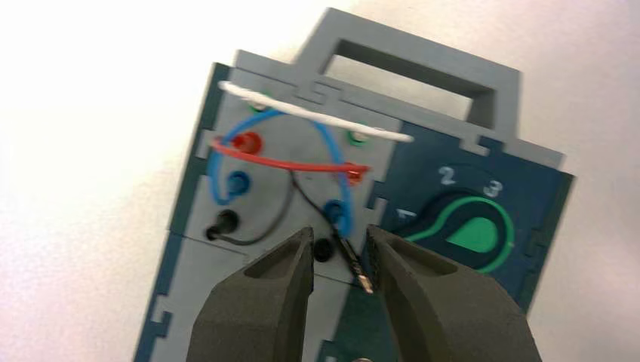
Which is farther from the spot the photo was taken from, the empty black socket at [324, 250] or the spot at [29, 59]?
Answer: the spot at [29, 59]
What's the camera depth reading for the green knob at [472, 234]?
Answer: 0.170 metres
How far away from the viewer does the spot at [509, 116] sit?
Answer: 0.187 metres
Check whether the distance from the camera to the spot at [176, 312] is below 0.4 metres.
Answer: yep
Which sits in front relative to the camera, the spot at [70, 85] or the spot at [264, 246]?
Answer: the spot at [264, 246]
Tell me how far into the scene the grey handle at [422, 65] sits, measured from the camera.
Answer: 0.183 metres
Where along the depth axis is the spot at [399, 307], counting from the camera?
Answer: 0.110 metres
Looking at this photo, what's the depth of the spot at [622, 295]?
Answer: 0.291 metres
